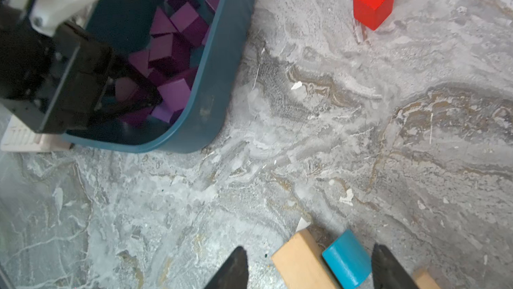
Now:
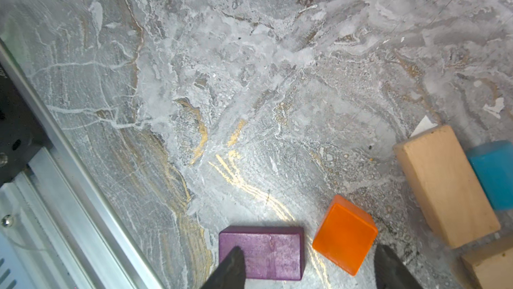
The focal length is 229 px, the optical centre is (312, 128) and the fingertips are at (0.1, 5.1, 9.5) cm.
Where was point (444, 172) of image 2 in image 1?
[301, 272]
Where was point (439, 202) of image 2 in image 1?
out of view
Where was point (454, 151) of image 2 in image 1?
[305, 253]
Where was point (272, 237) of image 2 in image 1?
out of view
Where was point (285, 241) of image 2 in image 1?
out of view
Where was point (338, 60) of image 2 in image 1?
[234, 189]
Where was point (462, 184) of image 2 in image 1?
[315, 279]
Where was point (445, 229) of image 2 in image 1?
out of view
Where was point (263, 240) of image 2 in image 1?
out of view
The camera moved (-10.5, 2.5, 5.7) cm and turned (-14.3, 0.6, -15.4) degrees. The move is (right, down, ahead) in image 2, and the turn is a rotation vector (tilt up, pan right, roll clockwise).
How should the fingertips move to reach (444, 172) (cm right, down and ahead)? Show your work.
In image 1: (301, 272)
Lens distortion: small
Without the rotation = (301, 272) rotated by (14.3, -0.6, 15.4) degrees = (273, 195)
Shift in x = 273 - 444 = -171 px
Pixels from centre = 273 - 312 = -39 px
Depth = (focal length × move right - pixels from centre × move ahead) / shift = (229 × (-10.5) - (-39) × 5.7) / (-171) = (-2404.5 - (-222.3)) / (-171) = -2182.2 / (-171) = 12.8 cm
Right of the camera ≈ 7.5 cm
Down from the camera ≈ 2.3 cm
From the fingertips = (right, down, depth) - fingertips = (7.5, 2.3, 12.8) - (0.1, 5.1, 9.5) = (7.4, -2.8, 3.3) cm
Is that point where the fingertips would close? no
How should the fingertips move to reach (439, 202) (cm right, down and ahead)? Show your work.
In image 1: out of view, so can't triangulate
Depth ≈ 12.9 cm
Right of the camera ≈ 7.2 cm
Down from the camera ≈ 3.9 cm
From the fingertips = (right, down, depth) - fingertips = (7.2, 3.9, 12.9) - (0.1, 5.1, 9.5) = (7.1, -1.2, 3.4) cm
Is that point where the fingertips would close? no
